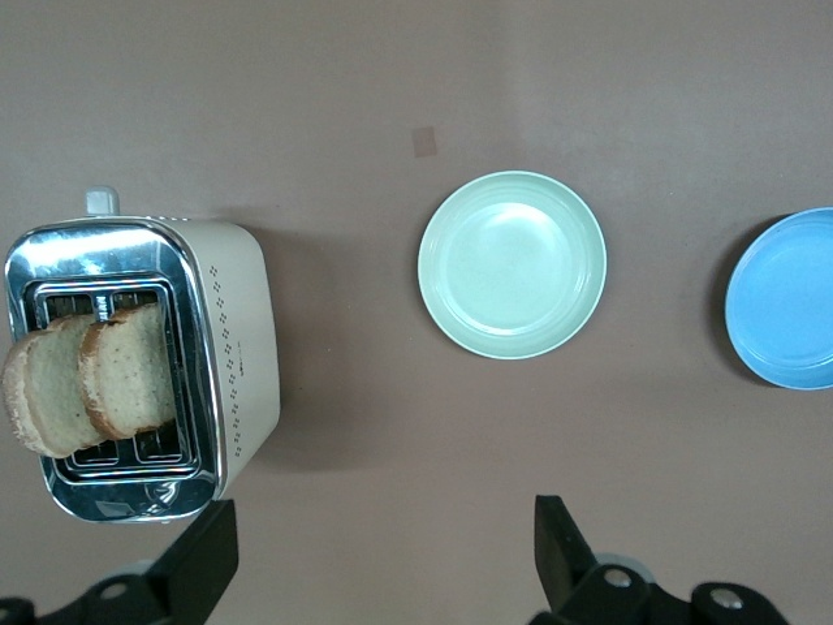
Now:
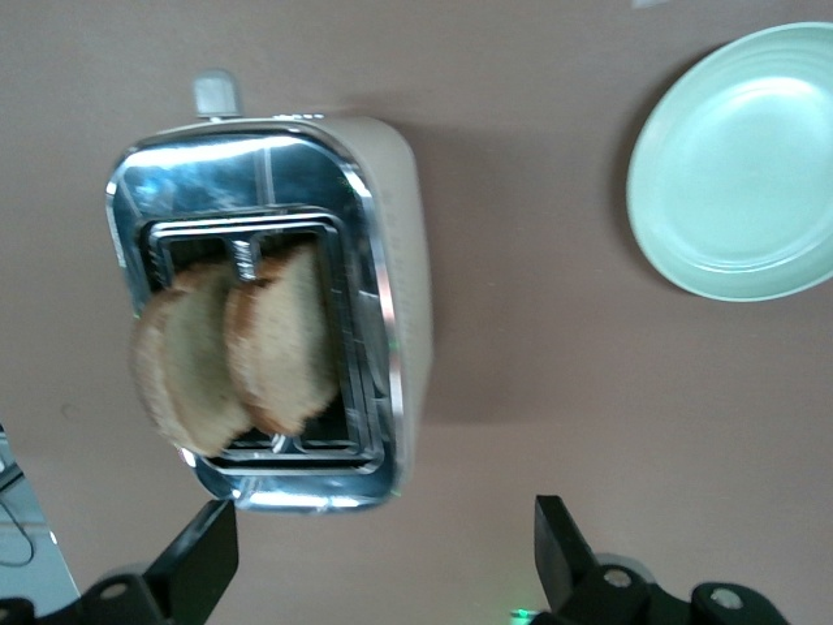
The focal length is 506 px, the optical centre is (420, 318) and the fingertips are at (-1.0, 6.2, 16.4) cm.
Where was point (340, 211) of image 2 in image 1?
[172, 276]
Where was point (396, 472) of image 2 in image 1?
[214, 481]
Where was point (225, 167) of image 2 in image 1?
[93, 246]
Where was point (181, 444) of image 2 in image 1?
[34, 445]
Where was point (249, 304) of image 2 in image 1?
[97, 334]
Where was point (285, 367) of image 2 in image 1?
[125, 386]
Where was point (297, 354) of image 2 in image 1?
[137, 379]
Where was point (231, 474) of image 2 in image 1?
[80, 485]
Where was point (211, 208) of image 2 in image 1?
[81, 273]
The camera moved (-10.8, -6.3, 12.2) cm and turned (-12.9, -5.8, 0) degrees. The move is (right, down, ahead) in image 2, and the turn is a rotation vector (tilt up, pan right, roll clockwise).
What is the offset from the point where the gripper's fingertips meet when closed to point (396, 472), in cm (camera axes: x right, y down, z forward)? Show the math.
Same point in image 1: (214, 481)
Lens distortion: small
Corrected for the turn = (214, 481) rotated by (12.9, 5.8, 0) degrees = (279, 358)
Parallax in x = 279 - 396 = -117 px
Pixels from centre = 279 - 420 = -141 px
Depth = (focal length * move right - pixels from centre * move ahead) / parallax = (506 * (-10.8) - (-141) * 12.2) / (-117) = (-5464.8 - (-1720.2)) / (-117) = -3744.6 / (-117) = 32.0 cm
Right of the camera = (x - centre x) * depth / focal length = (396 - 420) * 32.0 / 506 = -1.5 cm
Down from the camera = (y - centre y) * depth / focal length = (472 - 318) * 32.0 / 506 = 9.7 cm
From the fingertips = (right, down, depth) - fingertips = (-1.5, 9.7, 32.0) - (-1.0, 6.2, 16.4) = (-0.5, 3.5, 15.6) cm
Between the fingers? no
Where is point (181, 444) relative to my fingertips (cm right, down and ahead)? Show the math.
Same point in image 1: (34, 445)
Lens distortion: small
Corrected for the turn = (34, 445) rotated by (12.9, 5.8, 0) degrees = (119, 324)
Parallax in y = 324 - 444 = -120 px
Pixels from centre = 324 - 318 = 6 px
Depth = (focal length * move down - pixels from centre * move ahead) / parallax = (506 * (-6.3) - 6 * 12.2) / (-120) = (-3187.8 - 73.2) / (-120) = -3261 / (-120) = 27.2 cm
Right of the camera ≈ -13.0 cm
Down from the camera ≈ 6.9 cm
From the fingertips = (right, down, depth) - fingertips = (-13.0, 6.9, 27.2) - (-1.0, 6.2, 16.4) = (-12.0, 0.7, 10.8) cm
Between the fingers? no
